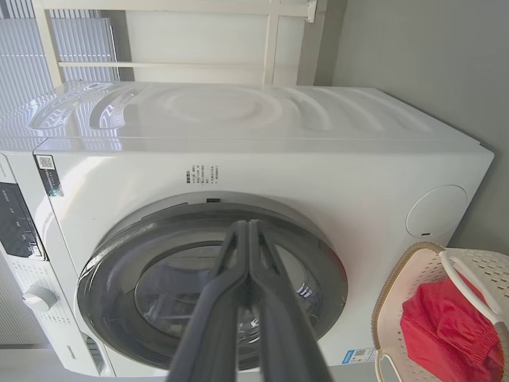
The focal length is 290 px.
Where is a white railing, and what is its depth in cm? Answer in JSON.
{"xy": [272, 8], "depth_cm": 90.9}
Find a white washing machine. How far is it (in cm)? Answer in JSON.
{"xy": [115, 177], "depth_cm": 38.5}
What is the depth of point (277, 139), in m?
0.403
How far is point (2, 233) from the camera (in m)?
0.432
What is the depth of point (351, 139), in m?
0.413
